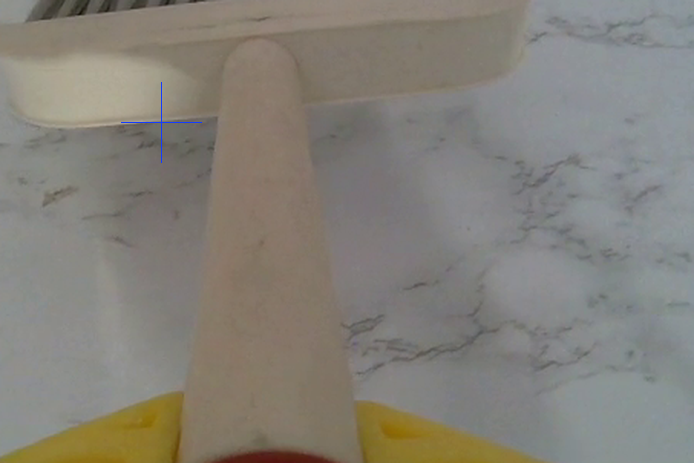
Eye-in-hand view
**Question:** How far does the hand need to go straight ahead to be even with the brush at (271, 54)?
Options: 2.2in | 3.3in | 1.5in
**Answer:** 3.3in

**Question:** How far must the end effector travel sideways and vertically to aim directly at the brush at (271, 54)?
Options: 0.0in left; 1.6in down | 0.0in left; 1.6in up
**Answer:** 0.0in left; 1.6in up

